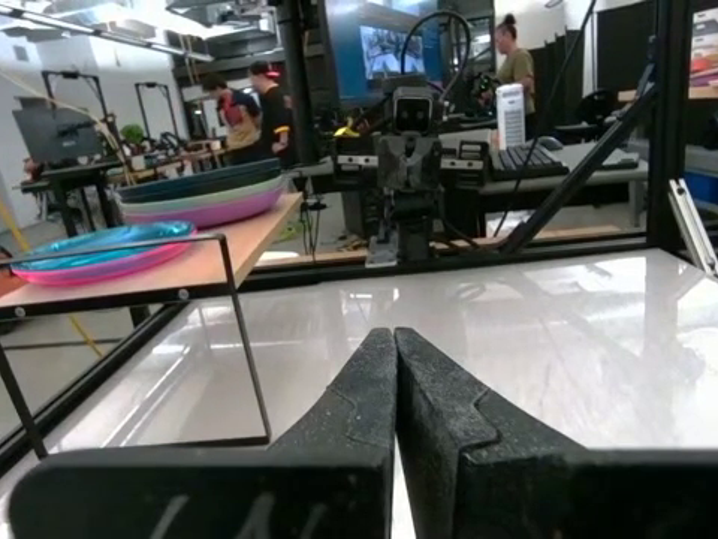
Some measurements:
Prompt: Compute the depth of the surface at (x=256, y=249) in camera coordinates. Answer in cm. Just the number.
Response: 42.6

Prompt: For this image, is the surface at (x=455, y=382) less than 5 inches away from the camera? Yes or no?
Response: yes

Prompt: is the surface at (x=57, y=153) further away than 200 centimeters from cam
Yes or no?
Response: yes

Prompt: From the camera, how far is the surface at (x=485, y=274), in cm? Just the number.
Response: 70.0

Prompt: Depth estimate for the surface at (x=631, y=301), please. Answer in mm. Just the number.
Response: 553

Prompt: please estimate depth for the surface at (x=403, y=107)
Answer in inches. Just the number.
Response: 23.1

